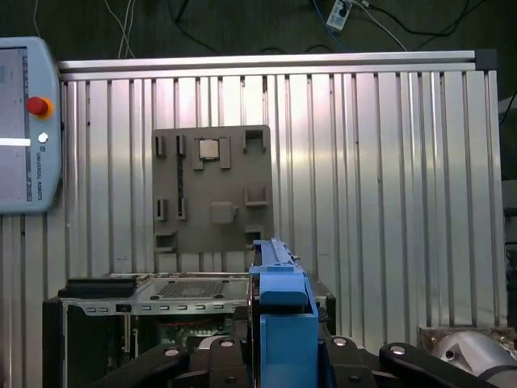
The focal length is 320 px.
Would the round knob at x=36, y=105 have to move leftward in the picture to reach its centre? no
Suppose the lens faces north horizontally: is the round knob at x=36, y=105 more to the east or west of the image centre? west
